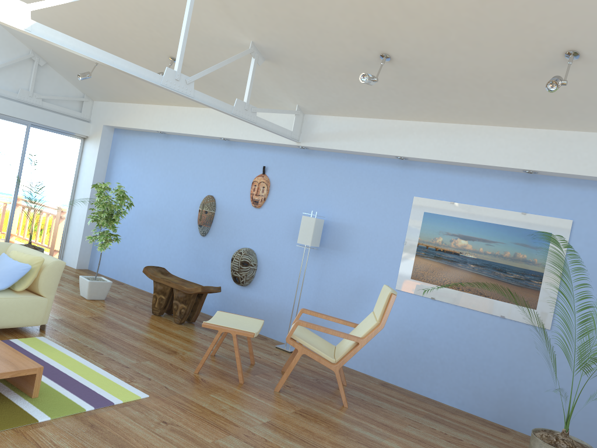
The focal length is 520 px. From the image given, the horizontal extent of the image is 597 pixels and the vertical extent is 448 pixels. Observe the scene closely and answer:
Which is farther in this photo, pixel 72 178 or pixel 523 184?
pixel 72 178

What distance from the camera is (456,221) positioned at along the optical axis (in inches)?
191

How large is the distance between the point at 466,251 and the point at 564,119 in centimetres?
139

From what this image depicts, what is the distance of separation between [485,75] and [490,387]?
8.74ft

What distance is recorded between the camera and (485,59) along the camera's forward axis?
387cm

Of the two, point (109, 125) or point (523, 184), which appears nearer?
point (523, 184)

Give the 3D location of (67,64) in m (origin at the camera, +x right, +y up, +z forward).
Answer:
(-3.13, 2.17, 7.03)

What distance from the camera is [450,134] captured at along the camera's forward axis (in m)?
4.77

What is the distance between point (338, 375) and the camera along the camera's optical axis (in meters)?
4.18

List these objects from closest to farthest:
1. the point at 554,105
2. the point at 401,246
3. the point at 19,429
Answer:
the point at 19,429 < the point at 554,105 < the point at 401,246

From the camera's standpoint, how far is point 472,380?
4.65 meters

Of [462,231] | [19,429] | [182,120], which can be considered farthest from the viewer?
[182,120]

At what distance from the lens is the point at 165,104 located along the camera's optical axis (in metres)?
6.95

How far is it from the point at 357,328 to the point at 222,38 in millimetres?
3021

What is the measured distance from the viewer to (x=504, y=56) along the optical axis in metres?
3.76

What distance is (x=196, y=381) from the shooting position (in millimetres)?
4105

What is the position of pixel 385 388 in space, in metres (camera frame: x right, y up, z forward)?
(0.82, -1.55, 4.88)

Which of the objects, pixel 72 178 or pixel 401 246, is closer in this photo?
pixel 401 246

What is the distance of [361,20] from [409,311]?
2.70 m

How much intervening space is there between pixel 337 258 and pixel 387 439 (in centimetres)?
220

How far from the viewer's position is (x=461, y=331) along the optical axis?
4.75m

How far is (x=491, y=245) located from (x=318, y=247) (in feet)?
6.00

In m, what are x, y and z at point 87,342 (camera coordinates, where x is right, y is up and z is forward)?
(-1.84, -1.04, 4.52)
